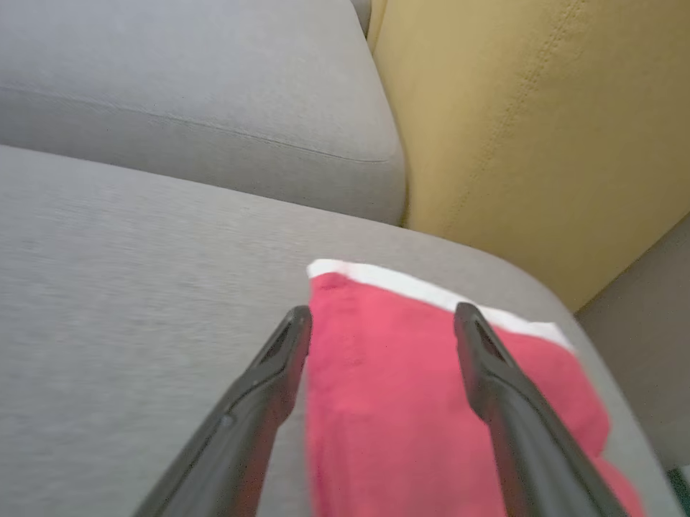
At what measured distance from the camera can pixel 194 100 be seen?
16.36 inches

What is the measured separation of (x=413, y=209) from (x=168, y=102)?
31.0 cm

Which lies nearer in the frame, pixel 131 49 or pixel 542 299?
pixel 542 299

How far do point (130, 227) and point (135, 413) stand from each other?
0.397 feet

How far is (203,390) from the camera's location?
0.152 m

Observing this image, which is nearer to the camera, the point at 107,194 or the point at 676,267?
the point at 107,194

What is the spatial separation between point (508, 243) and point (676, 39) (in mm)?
235

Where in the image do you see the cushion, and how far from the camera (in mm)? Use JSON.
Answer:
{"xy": [98, 287], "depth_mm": 179}

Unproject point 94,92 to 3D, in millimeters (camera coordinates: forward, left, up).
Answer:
(390, 255, 169)

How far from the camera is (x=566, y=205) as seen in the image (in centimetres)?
38.0

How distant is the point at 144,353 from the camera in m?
0.158

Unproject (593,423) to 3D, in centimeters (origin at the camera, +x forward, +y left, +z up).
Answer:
(15.6, -12.2, -8.1)

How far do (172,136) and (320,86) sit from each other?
0.228 m

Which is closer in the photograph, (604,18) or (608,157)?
(604,18)

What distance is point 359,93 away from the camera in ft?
1.861

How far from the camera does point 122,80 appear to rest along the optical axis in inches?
15.97

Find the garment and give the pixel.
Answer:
(377, 402)

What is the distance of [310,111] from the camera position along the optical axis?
0.463 metres

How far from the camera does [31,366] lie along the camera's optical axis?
143 millimetres

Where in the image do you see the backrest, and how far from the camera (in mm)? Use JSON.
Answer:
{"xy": [564, 129], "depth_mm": 331}
